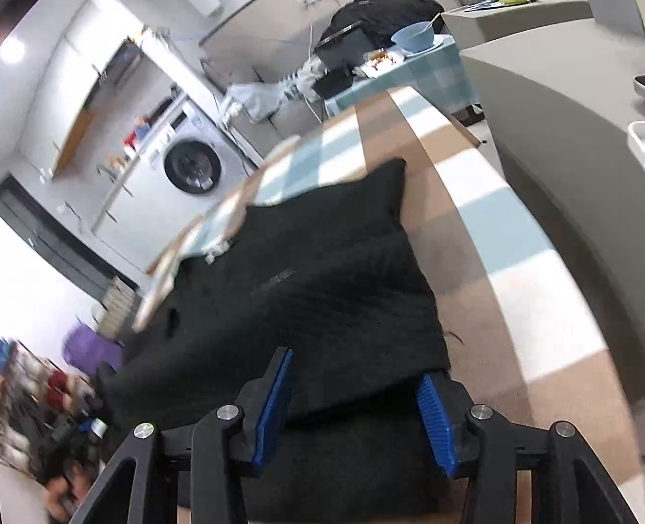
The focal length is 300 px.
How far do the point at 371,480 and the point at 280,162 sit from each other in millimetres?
512

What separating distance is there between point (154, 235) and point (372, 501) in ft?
9.860

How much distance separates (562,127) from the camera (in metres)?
0.141

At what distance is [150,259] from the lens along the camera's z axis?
2767 mm

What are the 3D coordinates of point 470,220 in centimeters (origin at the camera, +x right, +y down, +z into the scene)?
(9.8, -3.0, 17.7)

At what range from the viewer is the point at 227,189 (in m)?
2.174

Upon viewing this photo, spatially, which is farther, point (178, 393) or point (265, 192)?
point (265, 192)

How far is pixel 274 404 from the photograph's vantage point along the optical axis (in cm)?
8.4

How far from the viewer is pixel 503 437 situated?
0.056 m

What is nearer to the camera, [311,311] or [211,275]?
[311,311]

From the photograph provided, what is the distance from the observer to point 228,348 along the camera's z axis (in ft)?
0.582

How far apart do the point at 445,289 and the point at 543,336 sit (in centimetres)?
6.5

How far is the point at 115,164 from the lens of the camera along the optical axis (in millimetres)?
2360

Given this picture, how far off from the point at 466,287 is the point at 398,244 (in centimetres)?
4.7

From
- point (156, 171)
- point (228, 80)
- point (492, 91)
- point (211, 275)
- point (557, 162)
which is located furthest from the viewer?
point (156, 171)

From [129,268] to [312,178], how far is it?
3222 mm

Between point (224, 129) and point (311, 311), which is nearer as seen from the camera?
point (311, 311)

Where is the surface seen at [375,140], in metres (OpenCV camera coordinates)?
(0.063, -0.152, 0.338)

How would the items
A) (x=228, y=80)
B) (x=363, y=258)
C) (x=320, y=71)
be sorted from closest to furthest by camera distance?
(x=363, y=258), (x=320, y=71), (x=228, y=80)

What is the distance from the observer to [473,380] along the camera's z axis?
0.390 ft

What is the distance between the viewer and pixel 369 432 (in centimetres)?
12.2

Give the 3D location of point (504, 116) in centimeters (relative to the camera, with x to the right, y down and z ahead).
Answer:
(19.1, -16.4, 24.5)

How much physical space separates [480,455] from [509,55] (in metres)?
0.316
